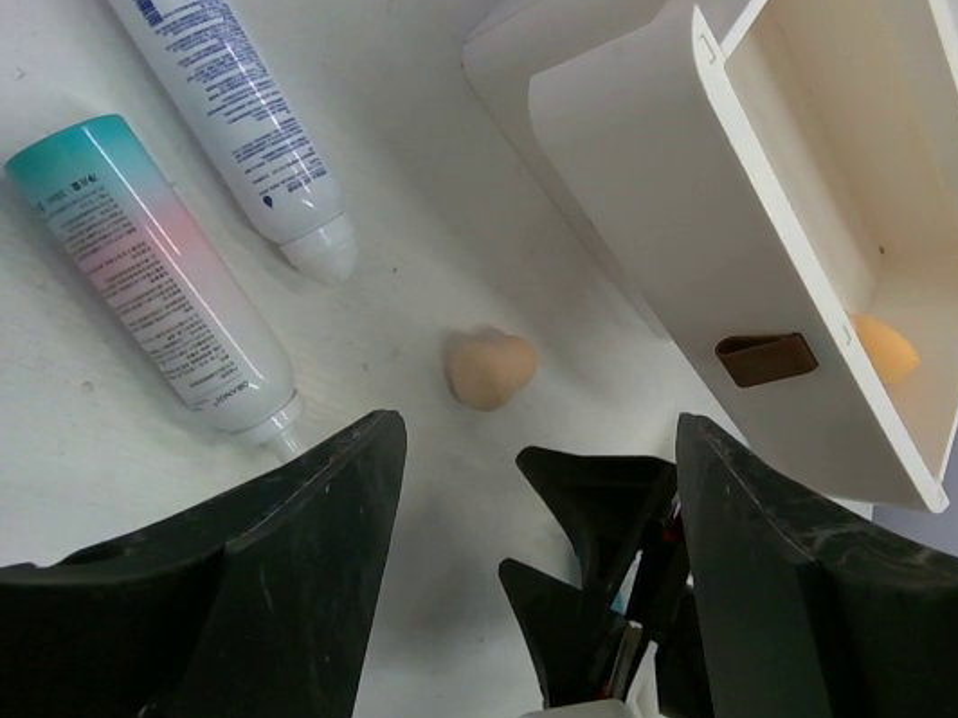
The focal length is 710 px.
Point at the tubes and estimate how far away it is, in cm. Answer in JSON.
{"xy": [216, 71], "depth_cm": 28.6}
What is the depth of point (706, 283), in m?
0.28
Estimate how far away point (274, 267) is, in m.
0.34
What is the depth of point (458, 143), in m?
0.42
